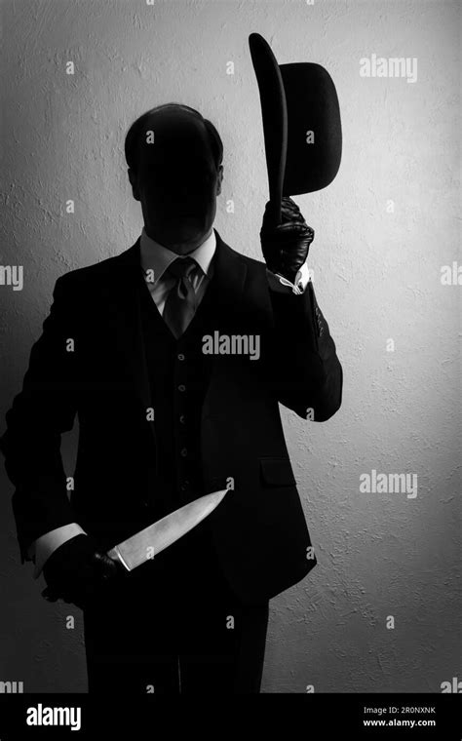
In this picture, how far from the camera is the jacket sleeve at column 303, row 357 in cm? Tell me briefly.
=> Roughly 186 cm.
In this picture, how far from the camera is the point at column 311, row 82 in cm? Tell me briefly.
=> Roughly 196 cm.
In this picture, how far from the camera is the black glove at column 286, row 240 in cm? Tell me briefly.
=> Roughly 185 cm.
In this picture, how far from the camera is the white shirt cuff at column 51, row 544 in cm? Tell me briefly.
=> Roughly 192 cm.
